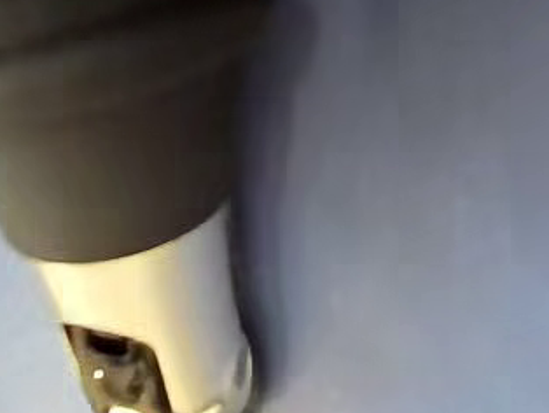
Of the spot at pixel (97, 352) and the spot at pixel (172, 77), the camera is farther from the spot at pixel (97, 352).
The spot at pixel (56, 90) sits 6.3 cm from the camera.
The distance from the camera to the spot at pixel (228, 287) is 9.6 cm.
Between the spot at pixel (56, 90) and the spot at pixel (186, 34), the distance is 1.7 cm.
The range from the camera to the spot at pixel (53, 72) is 6.1 cm.
